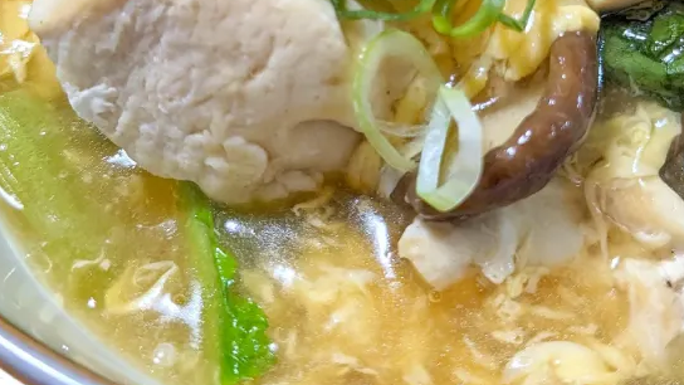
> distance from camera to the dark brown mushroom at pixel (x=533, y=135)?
15.9 centimeters
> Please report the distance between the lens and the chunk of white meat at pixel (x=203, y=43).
16.2 centimeters
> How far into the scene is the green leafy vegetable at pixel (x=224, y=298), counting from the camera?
16.9 centimeters
